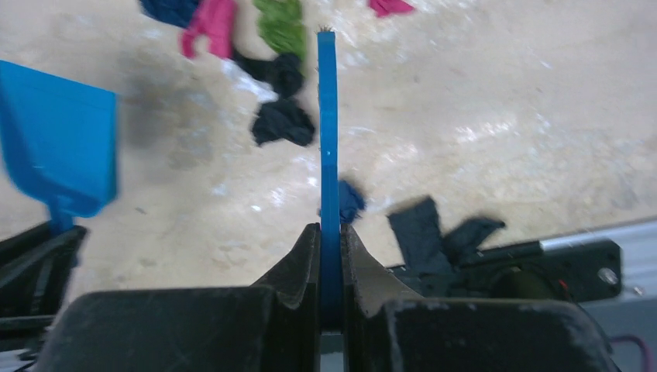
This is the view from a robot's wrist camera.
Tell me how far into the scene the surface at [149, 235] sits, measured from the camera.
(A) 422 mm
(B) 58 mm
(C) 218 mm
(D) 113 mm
A
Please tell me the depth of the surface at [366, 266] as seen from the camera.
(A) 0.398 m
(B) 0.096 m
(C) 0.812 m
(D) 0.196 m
B
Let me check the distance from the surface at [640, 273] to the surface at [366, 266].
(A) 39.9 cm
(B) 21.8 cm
A
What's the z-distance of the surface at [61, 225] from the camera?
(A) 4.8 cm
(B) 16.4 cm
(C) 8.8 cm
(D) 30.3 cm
D
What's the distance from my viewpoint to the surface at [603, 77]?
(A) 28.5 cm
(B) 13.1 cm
A
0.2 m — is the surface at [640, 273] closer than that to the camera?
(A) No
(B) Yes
A
